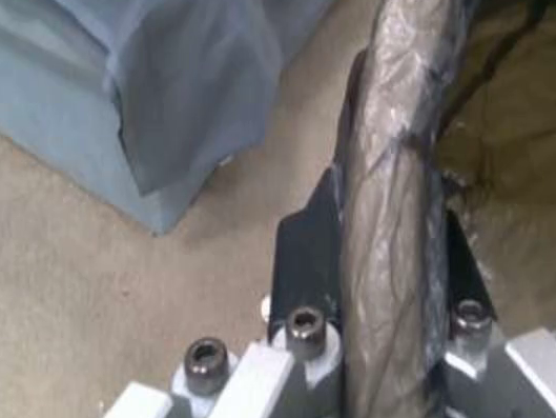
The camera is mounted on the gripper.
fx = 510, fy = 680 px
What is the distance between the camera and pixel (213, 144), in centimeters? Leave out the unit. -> 49.0
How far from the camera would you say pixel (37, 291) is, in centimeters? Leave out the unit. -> 56.9
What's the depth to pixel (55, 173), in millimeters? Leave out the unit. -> 648
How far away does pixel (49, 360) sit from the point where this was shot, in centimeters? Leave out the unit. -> 53.1
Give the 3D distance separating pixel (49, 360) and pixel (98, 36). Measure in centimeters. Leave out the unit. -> 27.1
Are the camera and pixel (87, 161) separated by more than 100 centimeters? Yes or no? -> No
